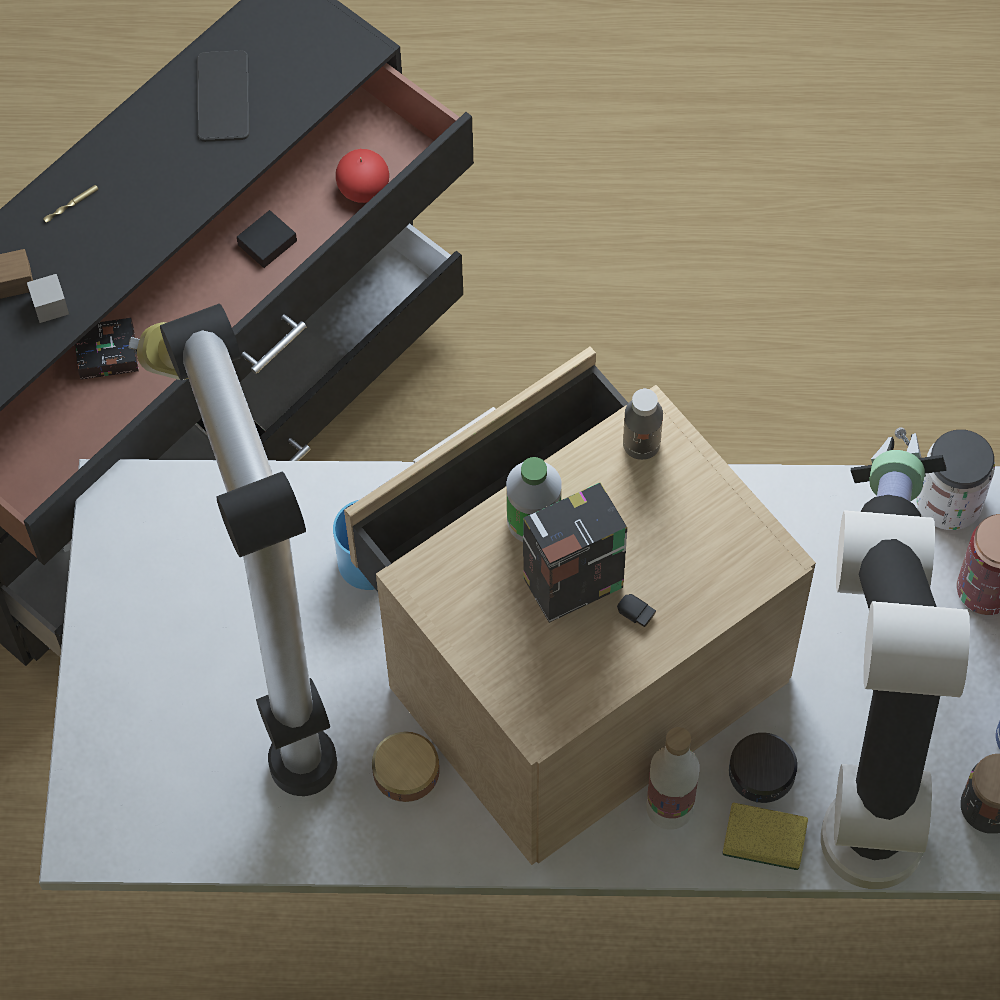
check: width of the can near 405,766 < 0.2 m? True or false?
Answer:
true
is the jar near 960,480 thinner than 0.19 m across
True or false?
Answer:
true
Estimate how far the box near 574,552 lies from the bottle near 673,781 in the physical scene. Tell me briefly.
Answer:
Around 0.40 m.
